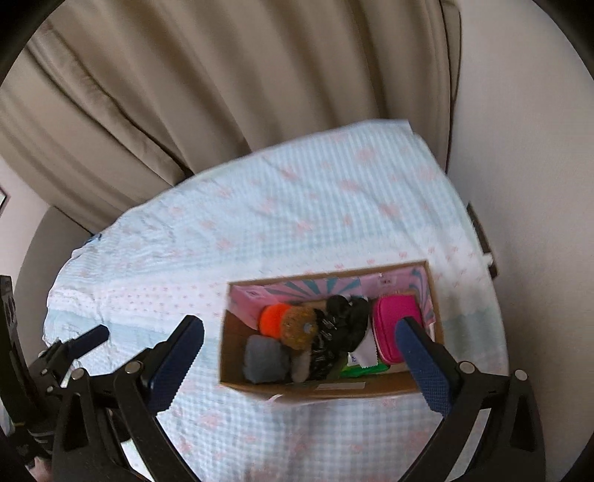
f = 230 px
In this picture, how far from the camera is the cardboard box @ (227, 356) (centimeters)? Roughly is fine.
approximately 31 centimetres
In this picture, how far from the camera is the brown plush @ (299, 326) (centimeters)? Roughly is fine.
approximately 32 centimetres
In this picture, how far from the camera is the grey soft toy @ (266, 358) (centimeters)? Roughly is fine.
approximately 31 centimetres
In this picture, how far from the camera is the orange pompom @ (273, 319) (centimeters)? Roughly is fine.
approximately 35 centimetres
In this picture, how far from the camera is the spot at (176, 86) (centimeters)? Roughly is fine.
approximately 48 centimetres
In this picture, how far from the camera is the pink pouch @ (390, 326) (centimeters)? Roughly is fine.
approximately 28 centimetres
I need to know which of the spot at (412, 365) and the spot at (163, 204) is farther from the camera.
the spot at (163, 204)
